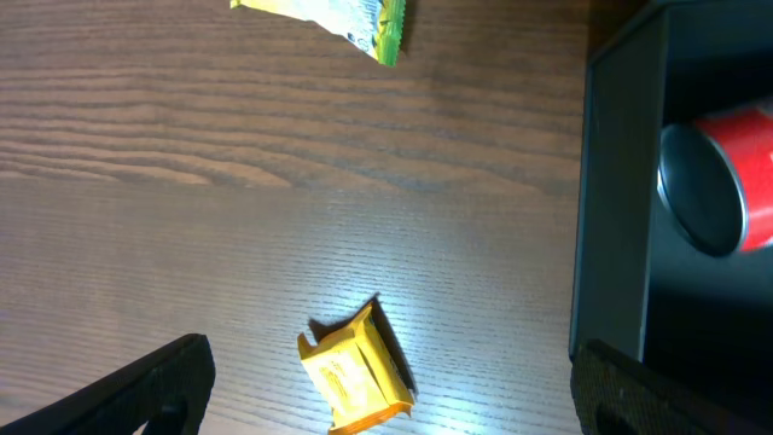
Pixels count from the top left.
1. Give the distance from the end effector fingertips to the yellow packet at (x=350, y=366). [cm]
16.2 centimetres.
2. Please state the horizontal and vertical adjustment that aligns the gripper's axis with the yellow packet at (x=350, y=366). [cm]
You'd move 2.4 centimetres left and 11.9 centimetres down.
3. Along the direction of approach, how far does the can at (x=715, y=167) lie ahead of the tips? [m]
0.092 metres from the fingertips.
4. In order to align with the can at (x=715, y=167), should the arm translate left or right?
Should be right.
